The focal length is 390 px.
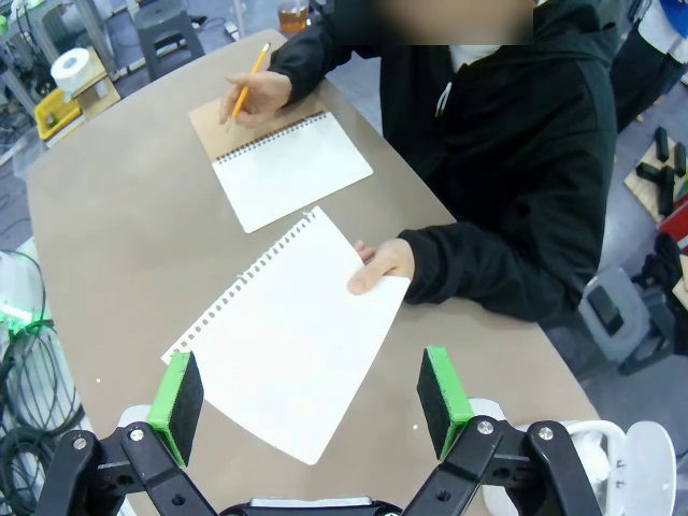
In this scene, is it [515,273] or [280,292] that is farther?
[515,273]

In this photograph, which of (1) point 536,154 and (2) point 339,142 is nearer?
(1) point 536,154

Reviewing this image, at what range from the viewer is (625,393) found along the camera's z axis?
4.241ft

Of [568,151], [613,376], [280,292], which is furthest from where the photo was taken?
[613,376]

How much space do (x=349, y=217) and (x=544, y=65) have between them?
12.99 inches

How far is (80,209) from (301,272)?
459mm

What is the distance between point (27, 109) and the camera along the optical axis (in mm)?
1575

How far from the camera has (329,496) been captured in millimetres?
409

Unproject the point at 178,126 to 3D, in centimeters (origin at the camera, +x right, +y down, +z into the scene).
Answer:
(-28.6, -24.4, 60.3)

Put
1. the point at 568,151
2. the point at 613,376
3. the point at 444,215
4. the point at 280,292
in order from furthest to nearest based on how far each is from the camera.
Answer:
1. the point at 613,376
2. the point at 444,215
3. the point at 568,151
4. the point at 280,292

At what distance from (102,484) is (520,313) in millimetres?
481

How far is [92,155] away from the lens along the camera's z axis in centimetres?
58.5

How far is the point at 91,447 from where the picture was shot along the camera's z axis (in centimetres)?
7.6

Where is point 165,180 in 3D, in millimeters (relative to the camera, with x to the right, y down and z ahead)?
(-284, -138, 563)

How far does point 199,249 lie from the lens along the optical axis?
52.1 centimetres

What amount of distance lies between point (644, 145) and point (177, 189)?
248.0cm

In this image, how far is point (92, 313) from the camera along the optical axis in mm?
483

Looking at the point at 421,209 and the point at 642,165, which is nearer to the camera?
the point at 421,209

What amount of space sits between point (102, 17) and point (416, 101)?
2.74m

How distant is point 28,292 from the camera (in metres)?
0.59

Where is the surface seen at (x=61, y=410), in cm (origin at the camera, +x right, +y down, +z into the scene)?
(-52.3, 26.4, 55.2)

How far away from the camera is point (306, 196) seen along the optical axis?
0.55m

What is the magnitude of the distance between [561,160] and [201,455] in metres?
0.56
